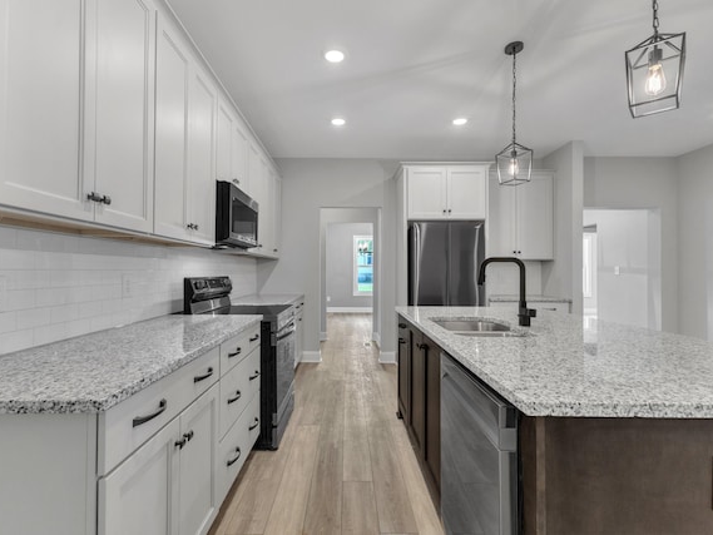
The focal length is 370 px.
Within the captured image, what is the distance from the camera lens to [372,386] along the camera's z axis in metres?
3.86

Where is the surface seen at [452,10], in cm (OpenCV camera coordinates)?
(54, -146, 212)

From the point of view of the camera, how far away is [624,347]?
1.38 m

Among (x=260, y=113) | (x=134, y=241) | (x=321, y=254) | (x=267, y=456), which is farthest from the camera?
(x=321, y=254)

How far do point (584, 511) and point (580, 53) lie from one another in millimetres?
2861

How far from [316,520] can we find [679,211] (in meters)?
5.74

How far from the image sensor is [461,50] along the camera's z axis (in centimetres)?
253

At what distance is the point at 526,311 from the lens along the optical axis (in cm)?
196

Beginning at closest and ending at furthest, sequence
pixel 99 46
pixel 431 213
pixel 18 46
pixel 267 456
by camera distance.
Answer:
pixel 18 46, pixel 99 46, pixel 267 456, pixel 431 213

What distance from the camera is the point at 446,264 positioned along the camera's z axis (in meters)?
4.26

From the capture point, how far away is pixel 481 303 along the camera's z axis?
417 cm

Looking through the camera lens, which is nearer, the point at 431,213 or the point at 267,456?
the point at 267,456

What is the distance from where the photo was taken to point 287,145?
14.4 feet

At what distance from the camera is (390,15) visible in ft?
7.06

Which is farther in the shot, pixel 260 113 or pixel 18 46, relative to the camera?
pixel 260 113

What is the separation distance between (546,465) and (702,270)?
533 cm

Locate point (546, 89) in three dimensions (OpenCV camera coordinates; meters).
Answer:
(1.56, -1.46, 3.10)

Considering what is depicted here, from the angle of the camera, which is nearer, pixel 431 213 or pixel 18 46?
pixel 18 46

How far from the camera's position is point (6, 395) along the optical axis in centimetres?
85

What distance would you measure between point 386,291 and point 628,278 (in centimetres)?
366

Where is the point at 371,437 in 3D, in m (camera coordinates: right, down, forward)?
(0.10, 1.22, 2.67)

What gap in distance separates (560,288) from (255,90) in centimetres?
401

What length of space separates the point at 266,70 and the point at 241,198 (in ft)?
3.18
